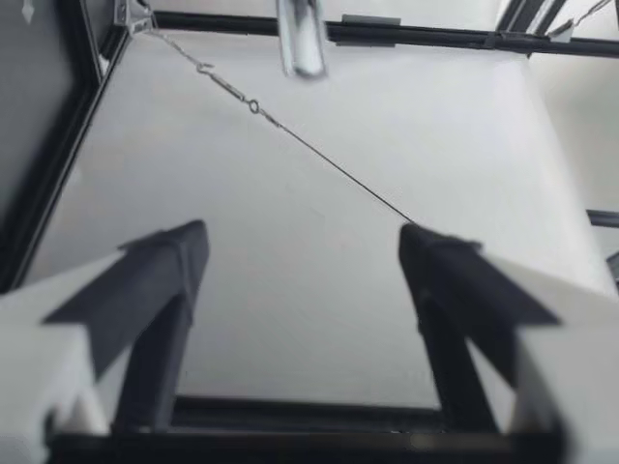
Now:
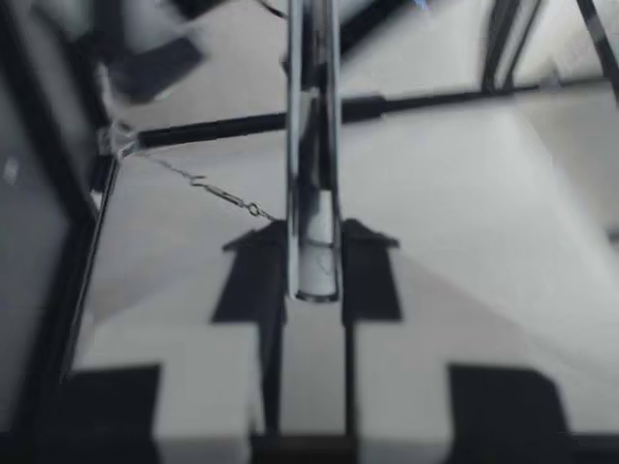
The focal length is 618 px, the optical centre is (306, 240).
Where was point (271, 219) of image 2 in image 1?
[268, 119]
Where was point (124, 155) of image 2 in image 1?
[136, 30]
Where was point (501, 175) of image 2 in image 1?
[496, 121]
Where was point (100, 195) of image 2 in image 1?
[106, 63]
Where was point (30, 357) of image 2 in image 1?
[18, 193]
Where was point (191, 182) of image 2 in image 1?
[198, 68]
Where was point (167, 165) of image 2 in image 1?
[178, 48]
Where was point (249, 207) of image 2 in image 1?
[250, 103]
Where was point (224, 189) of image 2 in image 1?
[229, 82]
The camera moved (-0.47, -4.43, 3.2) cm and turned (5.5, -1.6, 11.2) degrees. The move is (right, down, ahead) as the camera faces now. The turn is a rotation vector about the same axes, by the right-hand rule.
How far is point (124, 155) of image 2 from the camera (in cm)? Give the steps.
In image 1: (136, 30)
Lens distortion: small
Without the rotation = (136, 30) rotated by (-5.5, 1.6, -11.2) degrees = (128, 129)
Shift in y = 129 - 155 = -26 px
Pixels from centre = 129 - 240 = -111 px
Depth = (focal length * move down - pixels from centre * move ahead) / shift = (618 * (-4.43) - (-111) * 3.2) / (-26) = (-2737.74 - (-355.2)) / (-26) = -2382.54 / (-26) = 91.6 cm
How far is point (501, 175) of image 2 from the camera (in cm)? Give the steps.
In image 1: (496, 121)
Lens distortion: small
Without the rotation = (496, 121) rotated by (-5.5, 1.6, -11.2) degrees = (491, 145)
Shift in y = 145 - 175 = -30 px
Pixels from centre = 145 - 240 = -95 px
Depth = (focal length * move down - pixels from centre * move ahead) / shift = (618 * (-4.43) - (-95) * 3.2) / (-30) = (-2737.74 - (-304)) / (-30) = -2433.74 / (-30) = 81.1 cm
